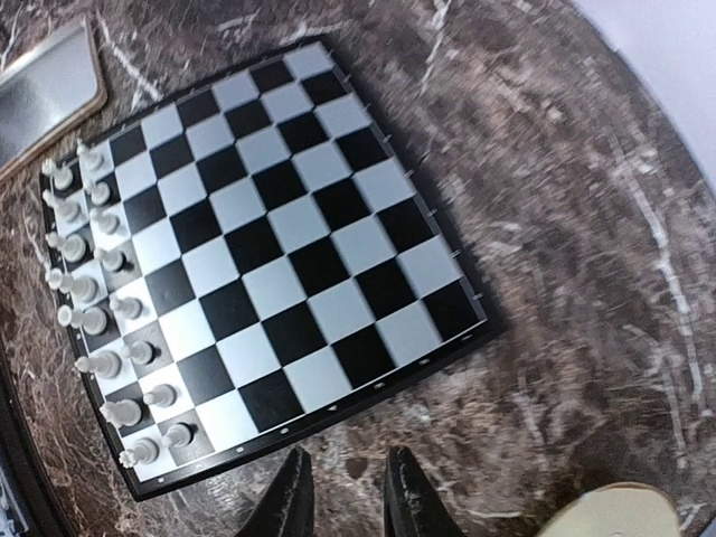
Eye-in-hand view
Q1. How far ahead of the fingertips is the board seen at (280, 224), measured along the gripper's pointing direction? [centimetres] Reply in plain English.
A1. The remaining forward travel before the fingers are even with the board is 17.3 centimeters.

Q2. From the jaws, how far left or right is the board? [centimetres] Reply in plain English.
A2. The left-right offset of the board with respect to the end effector is 4.5 centimeters to the left.

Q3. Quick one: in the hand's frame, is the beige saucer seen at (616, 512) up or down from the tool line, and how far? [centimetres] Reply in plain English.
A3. For the arm to point straight at the beige saucer seen at (616, 512), its up/down shift in the gripper frame is 17.1 centimeters down.

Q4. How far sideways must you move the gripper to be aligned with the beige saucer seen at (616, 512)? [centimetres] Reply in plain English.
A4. The TCP must translate sideways to align with the beige saucer, by 20.8 centimeters to the right.

